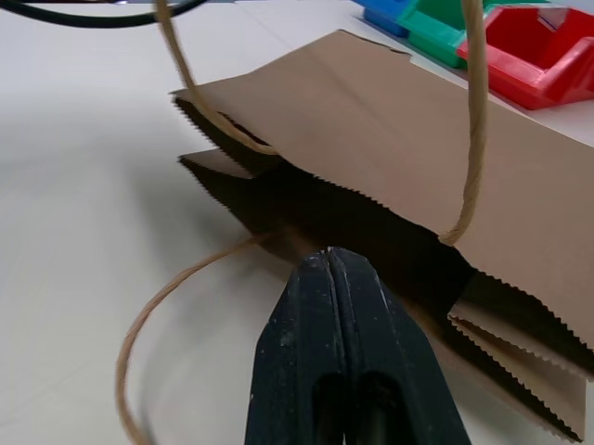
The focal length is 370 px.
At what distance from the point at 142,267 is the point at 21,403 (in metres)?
0.071

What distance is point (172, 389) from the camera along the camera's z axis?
144mm

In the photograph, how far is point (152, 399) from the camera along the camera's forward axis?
0.140 meters

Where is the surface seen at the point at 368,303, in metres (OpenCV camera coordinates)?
(0.014, 0.015, 0.068)

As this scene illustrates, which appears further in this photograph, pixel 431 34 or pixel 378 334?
pixel 431 34

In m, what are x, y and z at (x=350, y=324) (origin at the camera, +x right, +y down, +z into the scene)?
(0.010, 0.018, 0.064)

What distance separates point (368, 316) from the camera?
0.215 feet

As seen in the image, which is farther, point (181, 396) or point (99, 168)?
point (99, 168)

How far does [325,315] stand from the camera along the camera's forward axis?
66 mm

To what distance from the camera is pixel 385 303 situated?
0.069 meters

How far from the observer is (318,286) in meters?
0.073

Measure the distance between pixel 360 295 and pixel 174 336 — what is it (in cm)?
11.7

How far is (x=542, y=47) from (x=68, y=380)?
24.51 inches

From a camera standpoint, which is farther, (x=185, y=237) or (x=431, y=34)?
(x=431, y=34)

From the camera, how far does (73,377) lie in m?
0.143

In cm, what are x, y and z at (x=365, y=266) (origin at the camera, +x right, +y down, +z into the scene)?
(1.5, 0.9, 7.8)

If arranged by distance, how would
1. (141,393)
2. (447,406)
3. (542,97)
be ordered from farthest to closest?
(542,97)
(141,393)
(447,406)

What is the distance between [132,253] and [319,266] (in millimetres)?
142

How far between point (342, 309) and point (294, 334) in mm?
10

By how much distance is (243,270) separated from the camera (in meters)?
0.189

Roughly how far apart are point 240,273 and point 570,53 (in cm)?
41.5

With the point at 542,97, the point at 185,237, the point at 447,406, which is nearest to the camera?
the point at 447,406

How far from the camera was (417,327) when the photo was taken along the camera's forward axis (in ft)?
0.216
